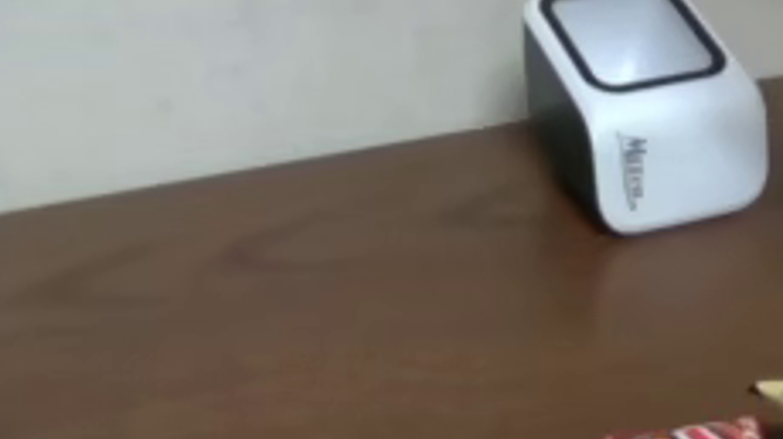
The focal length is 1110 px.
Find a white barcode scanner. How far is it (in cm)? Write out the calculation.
Location: (645, 103)
Edge pixels: (535, 122), (749, 79)
Size in the image = sqrt((749 - 535)^2 + (122 - 79)^2) = 218 px
True size: about 10.7 cm
Depth = focal length * true size / size in the image = 1110 * 10.7 / 218 = 54.5 cm
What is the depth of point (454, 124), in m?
0.644
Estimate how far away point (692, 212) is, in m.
0.524
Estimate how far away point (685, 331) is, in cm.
45.3
